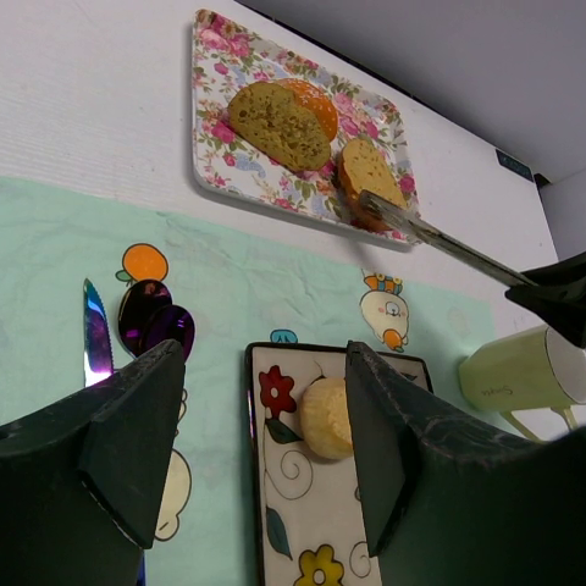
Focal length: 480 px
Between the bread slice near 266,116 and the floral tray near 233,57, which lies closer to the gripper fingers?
The bread slice — that one's closer.
